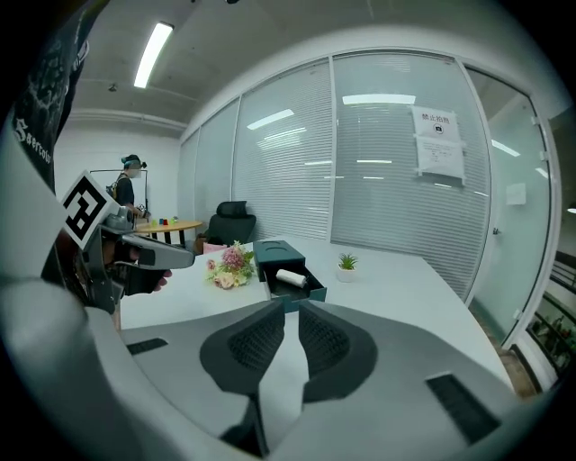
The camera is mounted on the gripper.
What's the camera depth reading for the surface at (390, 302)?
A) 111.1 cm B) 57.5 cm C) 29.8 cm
C) 29.8 cm
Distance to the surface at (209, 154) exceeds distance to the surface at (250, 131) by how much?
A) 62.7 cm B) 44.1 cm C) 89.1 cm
B) 44.1 cm
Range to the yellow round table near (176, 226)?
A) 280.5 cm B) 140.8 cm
B) 140.8 cm
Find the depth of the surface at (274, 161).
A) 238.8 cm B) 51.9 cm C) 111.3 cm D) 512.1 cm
C) 111.3 cm
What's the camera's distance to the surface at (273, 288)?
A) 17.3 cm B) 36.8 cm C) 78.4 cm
B) 36.8 cm
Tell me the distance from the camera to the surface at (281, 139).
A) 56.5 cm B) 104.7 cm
B) 104.7 cm
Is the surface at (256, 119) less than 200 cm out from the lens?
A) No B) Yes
B) Yes
